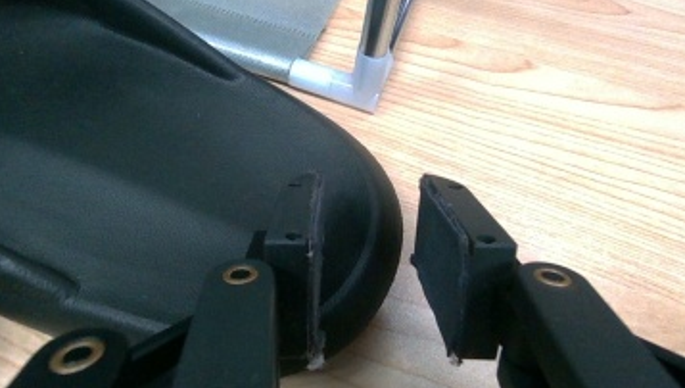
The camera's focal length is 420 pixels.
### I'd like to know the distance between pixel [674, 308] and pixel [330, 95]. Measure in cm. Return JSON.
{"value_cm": 13.7}

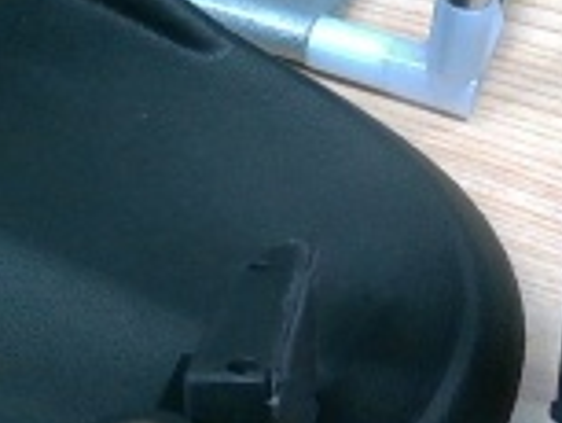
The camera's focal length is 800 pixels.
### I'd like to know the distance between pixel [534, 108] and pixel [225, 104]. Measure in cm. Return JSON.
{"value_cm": 6.4}

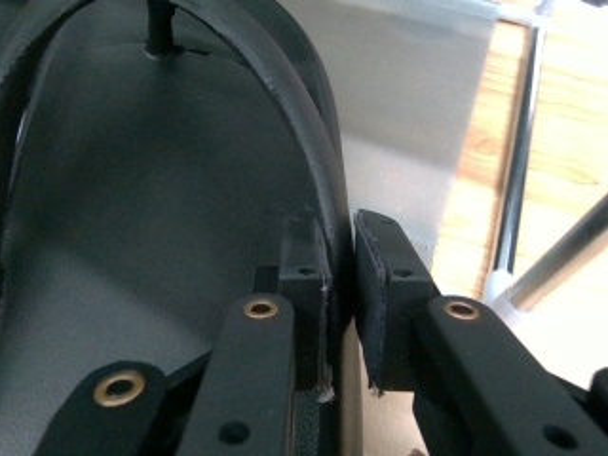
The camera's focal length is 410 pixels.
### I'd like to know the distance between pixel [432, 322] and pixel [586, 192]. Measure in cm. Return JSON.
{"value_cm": 19.0}

